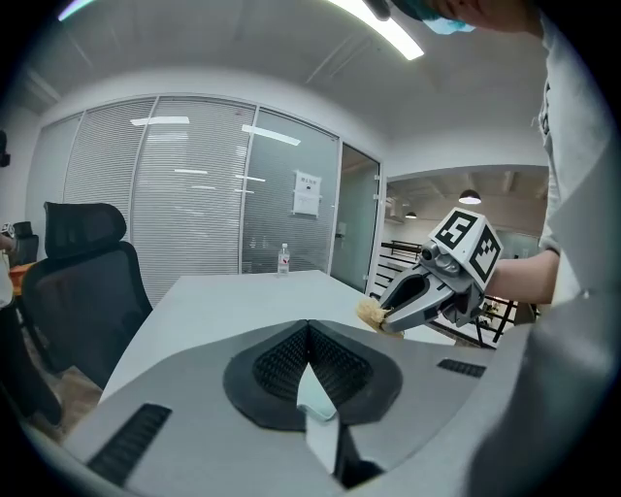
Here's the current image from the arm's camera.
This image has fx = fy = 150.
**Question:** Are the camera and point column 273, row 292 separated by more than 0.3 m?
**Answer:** Yes.

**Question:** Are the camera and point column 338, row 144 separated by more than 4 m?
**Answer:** No.

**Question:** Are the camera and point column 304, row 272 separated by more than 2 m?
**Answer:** No.

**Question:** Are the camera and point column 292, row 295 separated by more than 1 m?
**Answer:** No.

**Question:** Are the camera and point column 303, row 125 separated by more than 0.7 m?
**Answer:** Yes.

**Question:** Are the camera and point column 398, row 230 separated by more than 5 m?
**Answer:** No.

